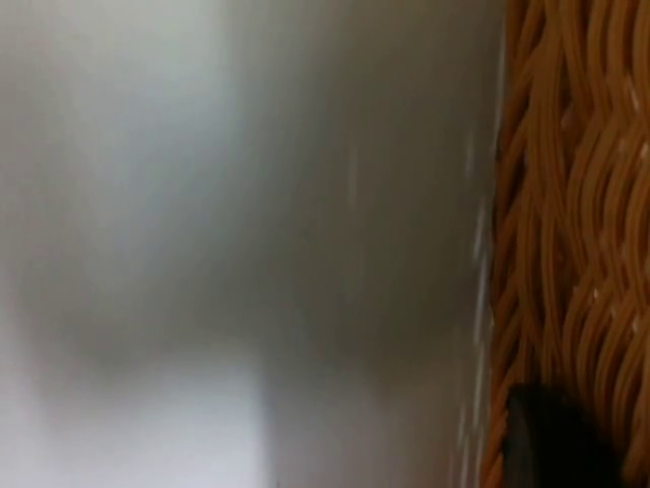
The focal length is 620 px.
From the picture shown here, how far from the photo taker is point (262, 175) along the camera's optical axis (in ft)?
0.362

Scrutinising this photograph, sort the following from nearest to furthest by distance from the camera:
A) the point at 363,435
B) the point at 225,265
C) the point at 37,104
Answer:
the point at 37,104 → the point at 225,265 → the point at 363,435

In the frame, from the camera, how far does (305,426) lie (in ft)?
0.432

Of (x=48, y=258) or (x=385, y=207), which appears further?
(x=385, y=207)

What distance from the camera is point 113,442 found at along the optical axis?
0.107 m

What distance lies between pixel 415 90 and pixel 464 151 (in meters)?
0.019

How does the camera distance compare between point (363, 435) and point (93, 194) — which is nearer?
point (93, 194)

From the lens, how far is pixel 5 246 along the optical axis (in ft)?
0.294

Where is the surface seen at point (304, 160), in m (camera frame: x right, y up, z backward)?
(-0.005, 0.018, -0.115)

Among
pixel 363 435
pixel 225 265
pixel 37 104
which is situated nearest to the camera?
pixel 37 104

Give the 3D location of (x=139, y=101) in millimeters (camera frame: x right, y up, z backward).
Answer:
(-29, 23, -95)

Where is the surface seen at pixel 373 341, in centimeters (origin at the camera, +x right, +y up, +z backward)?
(1.0, -1.9, -13.6)

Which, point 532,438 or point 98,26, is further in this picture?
point 532,438

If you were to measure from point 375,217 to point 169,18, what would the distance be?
0.179ft

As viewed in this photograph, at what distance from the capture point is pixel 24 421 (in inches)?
3.84

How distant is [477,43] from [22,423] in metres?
0.110

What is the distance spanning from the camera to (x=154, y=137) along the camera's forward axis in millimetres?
97

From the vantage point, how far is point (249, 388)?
4.77 inches

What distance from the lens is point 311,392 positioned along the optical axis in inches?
5.13

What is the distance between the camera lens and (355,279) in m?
0.129

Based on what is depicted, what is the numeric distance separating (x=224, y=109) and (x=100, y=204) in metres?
0.025

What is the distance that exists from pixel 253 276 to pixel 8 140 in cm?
4.6
